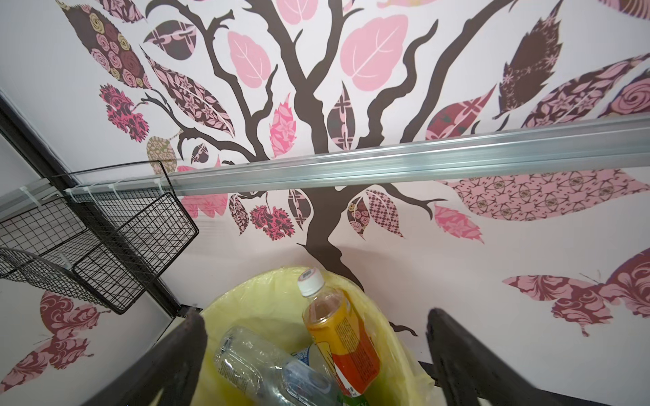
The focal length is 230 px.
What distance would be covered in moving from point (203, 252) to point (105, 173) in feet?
0.808

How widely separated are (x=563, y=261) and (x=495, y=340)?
0.593 feet

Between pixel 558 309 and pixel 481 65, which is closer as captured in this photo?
pixel 481 65

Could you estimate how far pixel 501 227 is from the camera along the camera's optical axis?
0.284 meters

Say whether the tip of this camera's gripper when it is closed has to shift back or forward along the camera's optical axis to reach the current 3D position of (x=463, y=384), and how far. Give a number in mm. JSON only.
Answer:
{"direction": "back", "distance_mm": 17}

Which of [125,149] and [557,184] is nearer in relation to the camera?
[557,184]

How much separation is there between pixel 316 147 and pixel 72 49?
1.222 ft

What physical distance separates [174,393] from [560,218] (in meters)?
0.371

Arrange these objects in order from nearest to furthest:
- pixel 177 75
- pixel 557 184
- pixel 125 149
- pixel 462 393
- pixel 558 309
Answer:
pixel 462 393 → pixel 557 184 → pixel 177 75 → pixel 558 309 → pixel 125 149

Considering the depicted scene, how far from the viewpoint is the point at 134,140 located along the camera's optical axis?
0.392m

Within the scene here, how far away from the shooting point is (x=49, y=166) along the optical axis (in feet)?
1.589

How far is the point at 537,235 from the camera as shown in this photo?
0.904 ft

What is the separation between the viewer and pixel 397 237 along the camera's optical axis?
1.123ft

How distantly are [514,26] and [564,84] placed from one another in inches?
2.56

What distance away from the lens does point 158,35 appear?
0.903ft

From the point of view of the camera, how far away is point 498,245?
30.0 centimetres

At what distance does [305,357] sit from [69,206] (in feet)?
2.000

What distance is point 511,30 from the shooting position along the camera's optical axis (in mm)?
182

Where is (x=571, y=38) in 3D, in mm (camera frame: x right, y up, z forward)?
(196, 111, 175)

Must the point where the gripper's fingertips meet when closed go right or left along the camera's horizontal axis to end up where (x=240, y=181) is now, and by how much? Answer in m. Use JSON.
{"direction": "left", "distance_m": 0.102}

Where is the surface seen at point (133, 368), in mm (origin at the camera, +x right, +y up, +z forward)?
(-53, -48, 66)

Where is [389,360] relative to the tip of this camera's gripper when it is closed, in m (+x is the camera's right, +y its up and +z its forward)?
(0.073, -0.103, 0.129)

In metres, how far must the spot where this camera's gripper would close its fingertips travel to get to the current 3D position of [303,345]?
0.331

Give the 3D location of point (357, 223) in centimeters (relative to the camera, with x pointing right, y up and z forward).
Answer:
(6.4, -4.4, 35.2)

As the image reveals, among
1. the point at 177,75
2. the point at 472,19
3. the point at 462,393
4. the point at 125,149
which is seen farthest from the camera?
the point at 125,149

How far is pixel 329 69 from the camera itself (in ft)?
0.784

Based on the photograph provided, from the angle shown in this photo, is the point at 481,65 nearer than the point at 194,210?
Yes
